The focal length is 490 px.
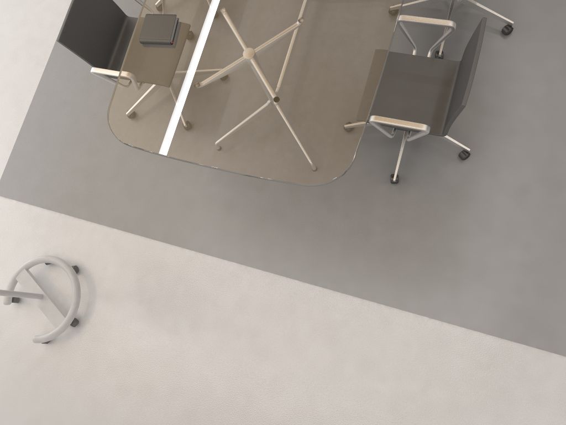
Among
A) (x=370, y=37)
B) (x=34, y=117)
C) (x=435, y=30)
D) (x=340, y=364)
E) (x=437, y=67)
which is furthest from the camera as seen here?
(x=34, y=117)

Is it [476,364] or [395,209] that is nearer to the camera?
[476,364]

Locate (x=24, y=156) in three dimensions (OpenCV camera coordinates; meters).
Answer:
(-1.85, -0.40, 3.50)

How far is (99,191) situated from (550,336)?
2.82 metres

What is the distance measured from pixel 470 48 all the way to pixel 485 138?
0.71 meters

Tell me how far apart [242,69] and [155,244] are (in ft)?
4.24

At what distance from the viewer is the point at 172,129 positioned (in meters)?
2.44

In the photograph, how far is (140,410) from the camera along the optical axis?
9.48 feet

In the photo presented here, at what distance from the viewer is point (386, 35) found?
230cm

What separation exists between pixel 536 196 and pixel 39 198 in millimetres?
3148

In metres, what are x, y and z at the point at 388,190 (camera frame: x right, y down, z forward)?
(0.62, -0.13, 2.86)

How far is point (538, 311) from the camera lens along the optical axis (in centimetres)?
254

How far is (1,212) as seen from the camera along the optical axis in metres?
3.44

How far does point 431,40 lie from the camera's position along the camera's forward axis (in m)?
3.01

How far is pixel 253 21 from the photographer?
248 cm

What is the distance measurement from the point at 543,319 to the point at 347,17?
5.96 ft

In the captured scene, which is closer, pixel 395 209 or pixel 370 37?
pixel 370 37

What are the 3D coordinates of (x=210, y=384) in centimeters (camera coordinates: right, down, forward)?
(-42, 99, 283)

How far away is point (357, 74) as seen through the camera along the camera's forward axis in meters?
2.28

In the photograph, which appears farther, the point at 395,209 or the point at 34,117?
the point at 34,117

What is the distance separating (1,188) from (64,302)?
1.00 meters

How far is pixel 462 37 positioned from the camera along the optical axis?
2.97m

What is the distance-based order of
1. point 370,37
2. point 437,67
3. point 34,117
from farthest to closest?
point 34,117 → point 437,67 → point 370,37
